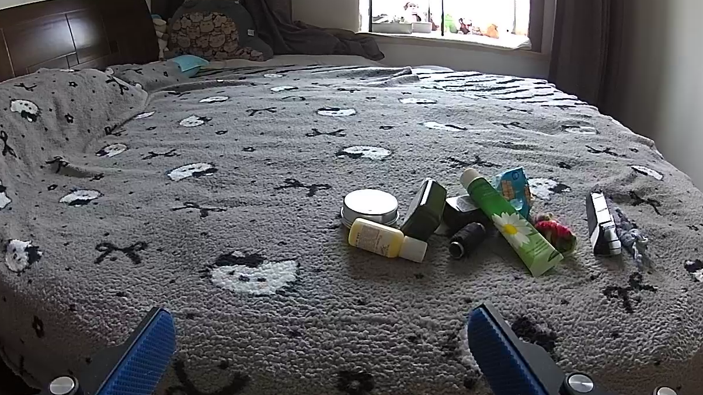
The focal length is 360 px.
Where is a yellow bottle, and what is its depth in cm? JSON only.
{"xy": [384, 240], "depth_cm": 36.9}
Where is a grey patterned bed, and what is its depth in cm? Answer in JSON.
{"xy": [265, 158], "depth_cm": 63.6}
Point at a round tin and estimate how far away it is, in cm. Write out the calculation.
Position in the image: (371, 208)
Endpoints: (341, 208), (398, 206)
Apparent span = √((398 - 341)² + (208 - 206)²) = 57 px
Physical span ≈ 6.7 cm
Distance from the camera = focal length · physical span / apparent span = 360 · 6.7 / 57 = 42.3 cm
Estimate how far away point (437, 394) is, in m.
0.25
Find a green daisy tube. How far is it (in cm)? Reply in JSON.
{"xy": [510, 223], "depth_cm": 38.2}
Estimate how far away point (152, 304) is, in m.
0.33
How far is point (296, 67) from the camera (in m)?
1.48
